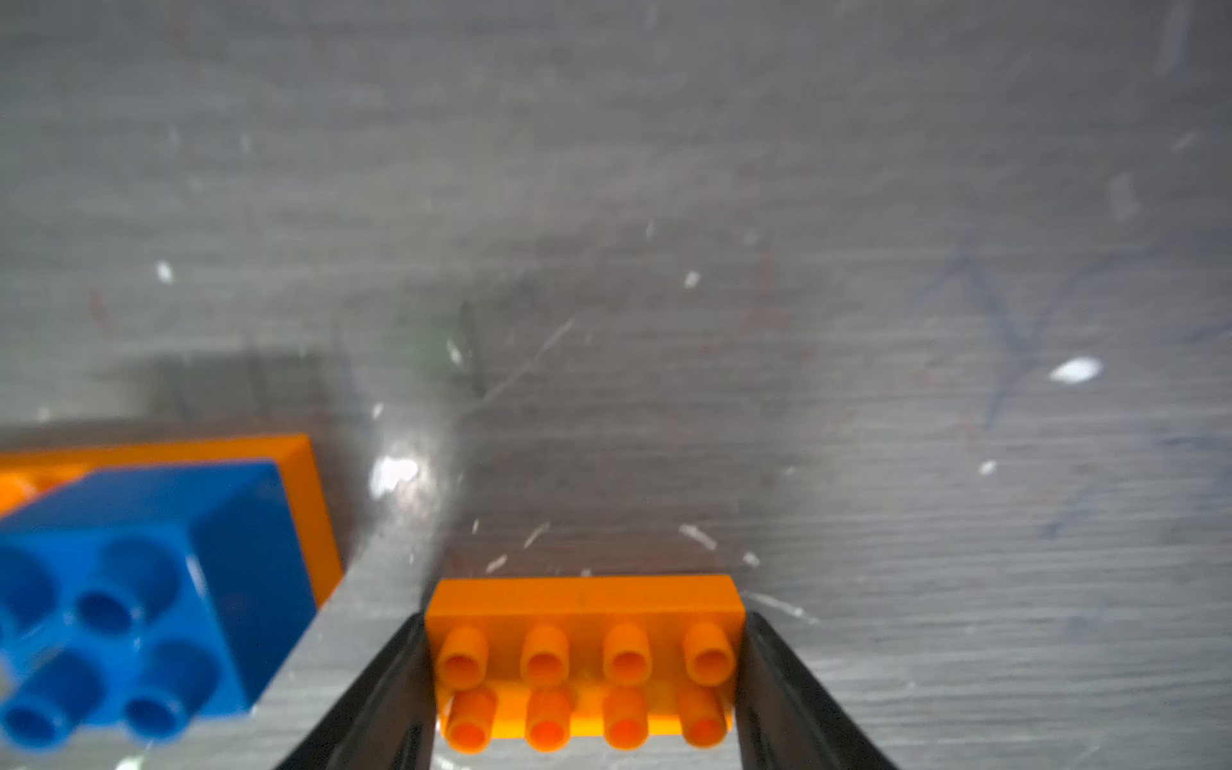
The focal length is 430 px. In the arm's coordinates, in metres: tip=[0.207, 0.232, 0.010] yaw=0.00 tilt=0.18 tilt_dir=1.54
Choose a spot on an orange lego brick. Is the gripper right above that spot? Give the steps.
Orange lego brick: pixel (562, 659)
Where the gripper would land: (602, 633)
Error right in the image ~ -0.007 m
Error up in the image ~ 0.007 m, ignoring height (the point only appears below the landing spot because of the viewpoint)
Image right, in the arm's axes = (cos(yaw), sin(yaw)) = (cos(0.00), sin(0.00)) = (1.000, 0.000)
Image up, in the arm's axes = (-sin(yaw), cos(yaw)) = (0.000, 1.000)
Move = error right * image right + error up * image up = -0.007 * (1.000, 0.000) + 0.007 * (0.000, 1.000) = (-0.007, 0.007) m
New position = tip + move = (0.207, 0.232) + (-0.007, 0.007) = (0.200, 0.239) m
Distance to move = sqrt((-0.007)**2 + 0.007**2) = 0.010 m
Lined up (within 0.02 m)? 0.010 < 0.02, so yes
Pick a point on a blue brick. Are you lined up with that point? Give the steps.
Blue brick: pixel (160, 607)
Where the gripper would land: (602, 633)
Error right in the image ~ -0.057 m
Error up in the image ~ 0.033 m
Image right, in the arm's axes = (cos(yaw), sin(yaw)) = (cos(0.00), sin(0.00)) = (1.000, 0.000)
Image up, in the arm's axes = (-sin(yaw), cos(yaw)) = (0.000, 1.000)
Move = error right * image right + error up * image up = -0.057 * (1.000, 0.000) + 0.033 * (0.000, 1.000) = (-0.057, 0.033) m
New position = tip + move = (0.207, 0.232) + (-0.057, 0.033) = (0.150, 0.265) m
Distance to move = sqrt((-0.057)**2 + 0.033**2) = 0.066 m
Lined up (within 0.02 m)? 0.066 >= 0.02, so no
